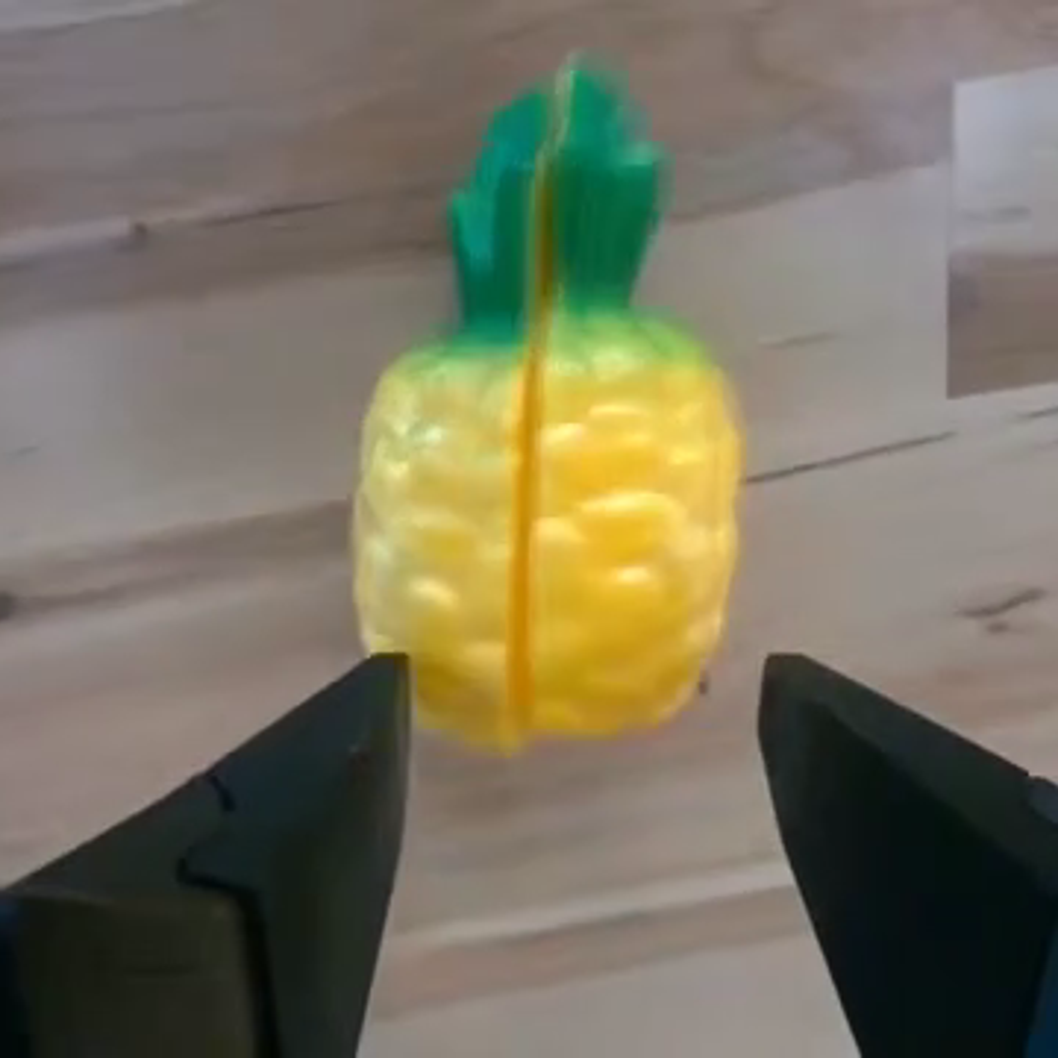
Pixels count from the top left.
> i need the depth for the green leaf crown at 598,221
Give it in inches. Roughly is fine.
That's 4 in.
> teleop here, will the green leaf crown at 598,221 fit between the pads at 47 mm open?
yes
